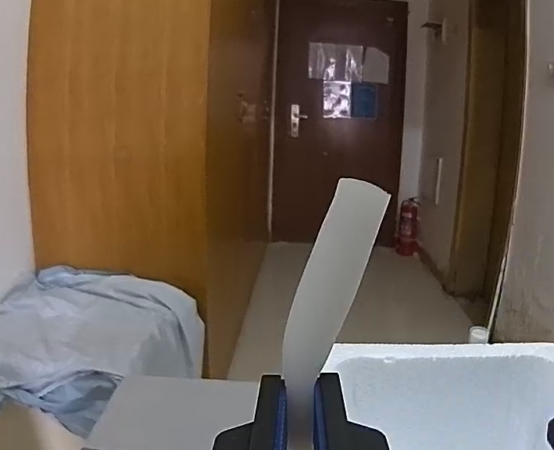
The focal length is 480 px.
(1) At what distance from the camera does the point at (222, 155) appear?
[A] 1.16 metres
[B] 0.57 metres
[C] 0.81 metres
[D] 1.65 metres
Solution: [D]
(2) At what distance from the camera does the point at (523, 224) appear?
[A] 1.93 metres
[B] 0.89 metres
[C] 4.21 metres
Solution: [A]
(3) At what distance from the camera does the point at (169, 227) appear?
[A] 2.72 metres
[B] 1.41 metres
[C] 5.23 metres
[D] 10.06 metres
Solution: [B]
